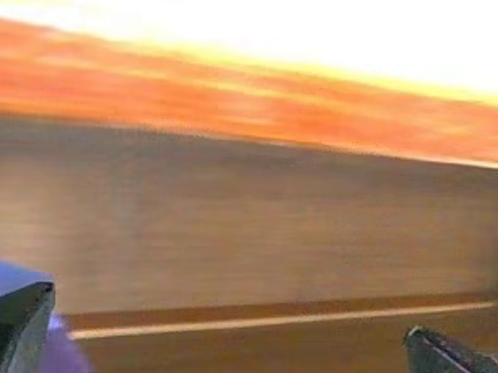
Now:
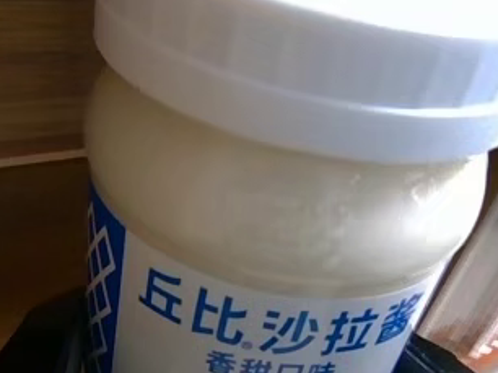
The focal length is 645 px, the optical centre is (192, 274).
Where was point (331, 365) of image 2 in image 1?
out of view
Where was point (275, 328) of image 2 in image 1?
out of view
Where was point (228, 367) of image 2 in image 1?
out of view
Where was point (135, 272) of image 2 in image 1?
out of view
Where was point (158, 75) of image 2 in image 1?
out of view
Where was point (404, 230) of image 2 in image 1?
out of view
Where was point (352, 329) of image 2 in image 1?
out of view
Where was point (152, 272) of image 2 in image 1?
out of view
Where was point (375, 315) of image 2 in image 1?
out of view
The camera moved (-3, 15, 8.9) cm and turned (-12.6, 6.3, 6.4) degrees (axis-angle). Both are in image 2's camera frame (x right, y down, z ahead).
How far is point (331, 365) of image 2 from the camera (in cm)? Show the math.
Match in image 1: out of view, so can't triangulate
Estimated depth ≈ 8.0 cm
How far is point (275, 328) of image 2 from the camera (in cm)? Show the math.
Match in image 1: out of view, so can't triangulate
Estimated depth ≈ 7.5 cm
